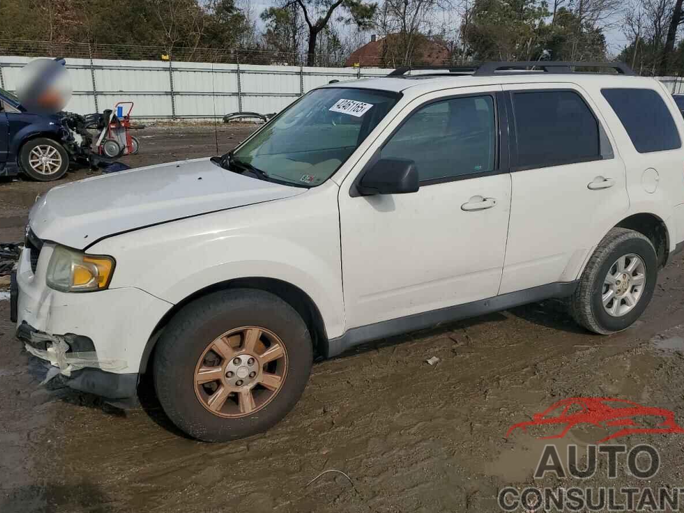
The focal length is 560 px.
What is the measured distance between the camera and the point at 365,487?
2.77 m

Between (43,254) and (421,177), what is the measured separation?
2102 millimetres

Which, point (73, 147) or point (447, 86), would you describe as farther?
point (73, 147)

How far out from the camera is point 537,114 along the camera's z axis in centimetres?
380

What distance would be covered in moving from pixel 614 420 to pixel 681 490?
1.99 feet

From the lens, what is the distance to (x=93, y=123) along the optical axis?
12.1 meters

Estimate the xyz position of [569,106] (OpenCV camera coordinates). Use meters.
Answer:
(1.61, -1.07, 3.97)

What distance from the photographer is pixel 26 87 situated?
1104 cm

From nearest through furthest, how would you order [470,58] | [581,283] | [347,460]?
[347,460] → [581,283] → [470,58]

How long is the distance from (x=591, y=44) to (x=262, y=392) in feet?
134

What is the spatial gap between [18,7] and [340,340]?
3398 centimetres

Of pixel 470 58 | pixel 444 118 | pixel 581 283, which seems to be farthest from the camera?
pixel 470 58

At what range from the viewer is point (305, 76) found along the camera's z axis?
25.5 meters

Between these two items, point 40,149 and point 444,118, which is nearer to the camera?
point 444,118

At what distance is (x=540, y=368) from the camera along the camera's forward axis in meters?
3.95

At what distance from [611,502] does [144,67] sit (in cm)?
2362

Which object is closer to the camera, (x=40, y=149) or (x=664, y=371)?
(x=664, y=371)

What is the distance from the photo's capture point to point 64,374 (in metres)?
2.78

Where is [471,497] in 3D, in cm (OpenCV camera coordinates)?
(62, 116, 272)

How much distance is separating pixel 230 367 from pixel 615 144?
3.11m

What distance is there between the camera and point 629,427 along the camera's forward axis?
3.27 m

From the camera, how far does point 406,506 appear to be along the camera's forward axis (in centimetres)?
265

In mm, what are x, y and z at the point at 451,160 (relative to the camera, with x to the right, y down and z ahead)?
(681, -600, 3505)
